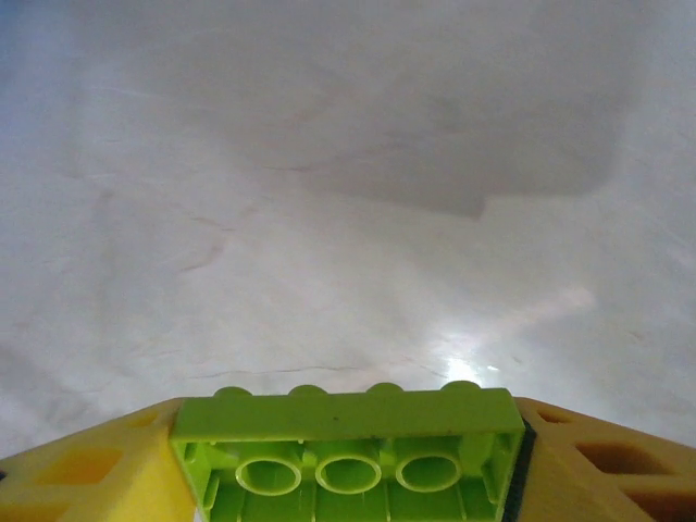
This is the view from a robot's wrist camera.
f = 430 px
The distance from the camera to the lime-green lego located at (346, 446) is 7.9 centimeters.
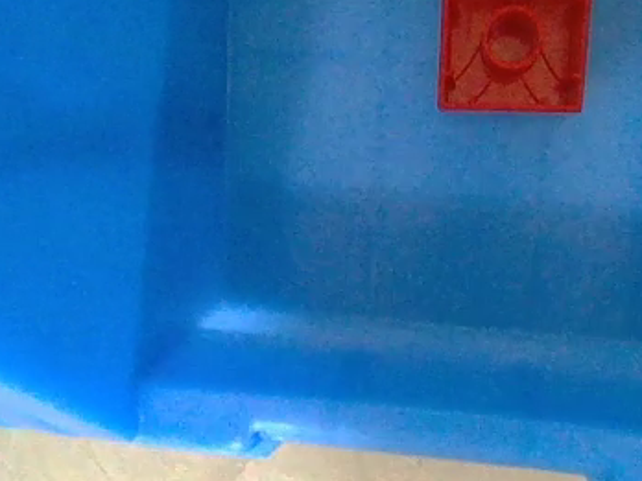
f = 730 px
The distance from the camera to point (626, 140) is 17.9 centimeters.
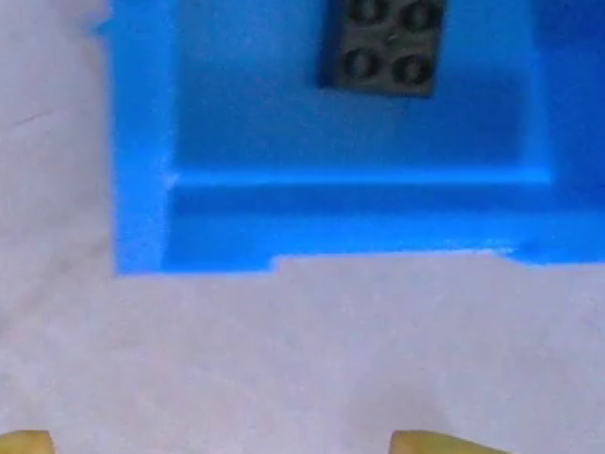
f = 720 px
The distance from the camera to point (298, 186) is 22.8 centimeters.
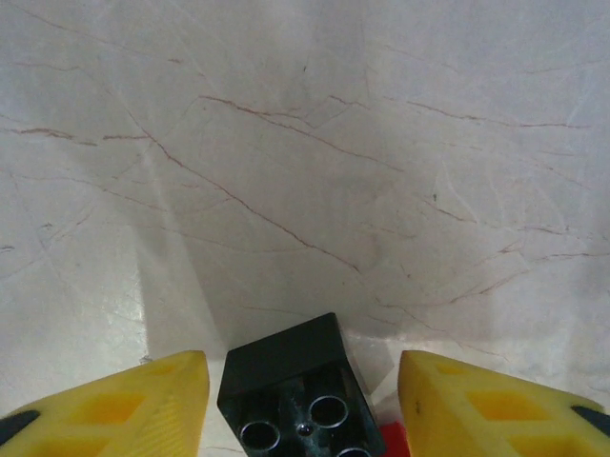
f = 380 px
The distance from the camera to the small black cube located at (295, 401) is 8.3 centimeters.
